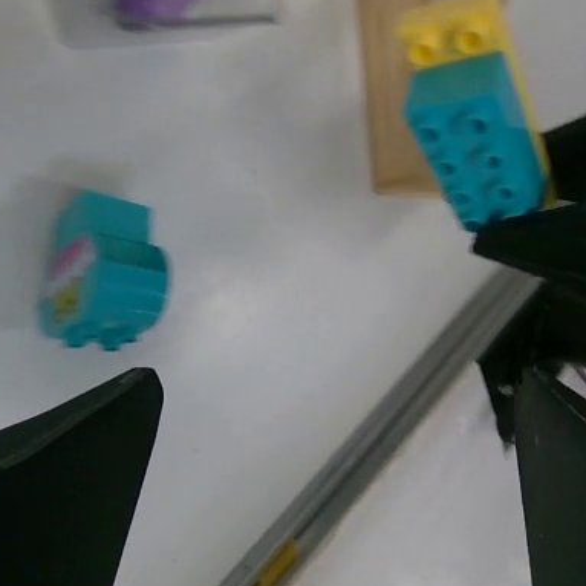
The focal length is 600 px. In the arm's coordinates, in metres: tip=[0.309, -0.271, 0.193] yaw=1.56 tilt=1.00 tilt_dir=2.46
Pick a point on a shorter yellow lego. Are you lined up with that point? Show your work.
Shorter yellow lego: pixel (456, 29)
Where the gripper would land if lowered vertically: (105, 321)
Offset right in the picture ~ 0.063 m
Offset up in the picture ~ 0.099 m
Picture right, in the arm's axes = (cos(yaw), sin(yaw)) = (cos(1.56), sin(1.56)) = (0.011, 1.000)
Picture up, in the arm's axes = (-sin(yaw), cos(yaw)) = (-1.000, 0.011)
Move = offset right * picture right + offset up * picture up = 0.063 * (0.011, 1.000) + 0.099 * (-1.000, 0.011) = (-0.098, 0.064) m
Target = tip + move = (0.309, -0.271) + (-0.098, 0.064) = (0.211, -0.207) m
Distance to move = sqrt((-0.098)**2 + 0.064**2) = 0.117 m
Lined up (within 0.02 m)? 0.117 >= 0.02, so no
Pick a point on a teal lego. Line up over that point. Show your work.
Teal lego: pixel (462, 110)
Where the gripper would land if lowered vertically: (105, 321)
Offset right in the picture ~ 0.063 m
Offset up in the picture ~ 0.075 m
Picture right, in the arm's axes = (cos(yaw), sin(yaw)) = (cos(1.56), sin(1.56)) = (0.011, 1.000)
Picture up, in the arm's axes = (-sin(yaw), cos(yaw)) = (-1.000, 0.011)
Move = offset right * picture right + offset up * picture up = 0.063 * (0.011, 1.000) + 0.075 * (-1.000, 0.011) = (-0.074, 0.064) m
Target = tip + move = (0.309, -0.271) + (-0.074, 0.064) = (0.235, -0.207) m
Distance to move = sqrt((-0.074)**2 + 0.064**2) = 0.098 m
Lined up before moving (within 0.02 m)? 0.098 >= 0.02, so no
